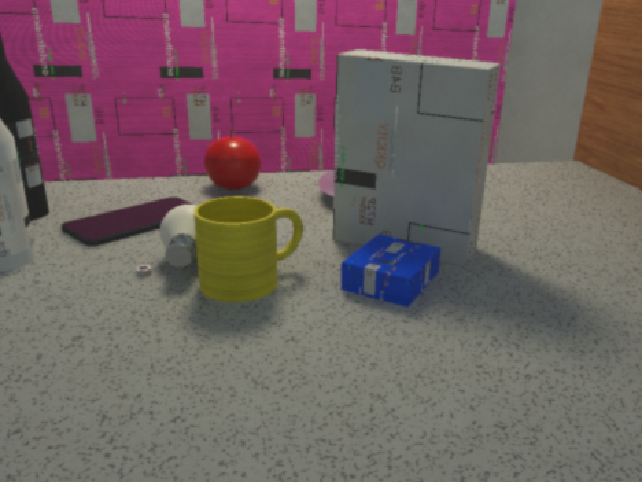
The bulb at pixel (180, 235) further away than the phone at pixel (121, 221)? True or false?
=> False
Please compute the straight-line distance between the phone at pixel (121, 221) and the bulb at pixel (180, 235). Use mm. Tell me briefly.
=> Roughly 153 mm in a straight line.
Is it the case that the point at (412, 267) lies farther from the camera than the point at (497, 175)? True or false?
=> False
camera to the point at (18, 129) distance pls
Use mm. Tell me briefly.
=> Looks like 707 mm.
In this picture, how far from the camera is the mug at pixel (240, 246), in mm? Answer in a sentence.
=> That's 546 mm.
